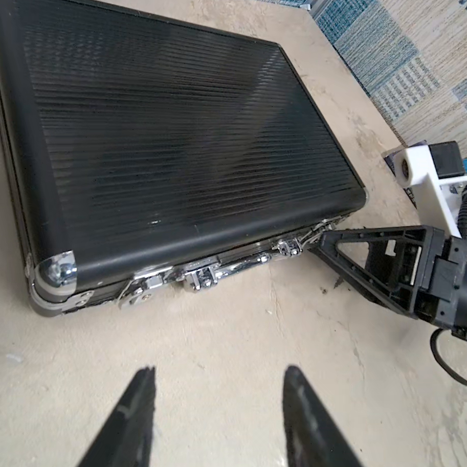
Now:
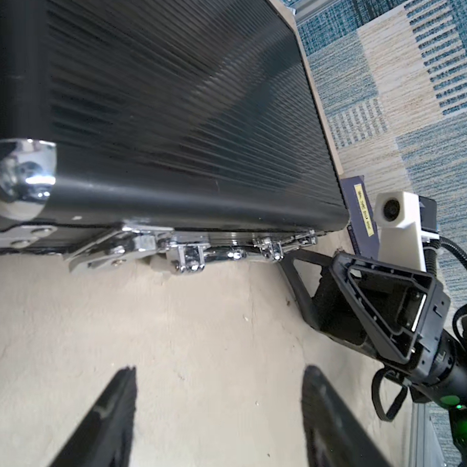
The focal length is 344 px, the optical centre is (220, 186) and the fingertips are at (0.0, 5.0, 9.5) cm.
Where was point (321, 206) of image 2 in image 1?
[331, 196]
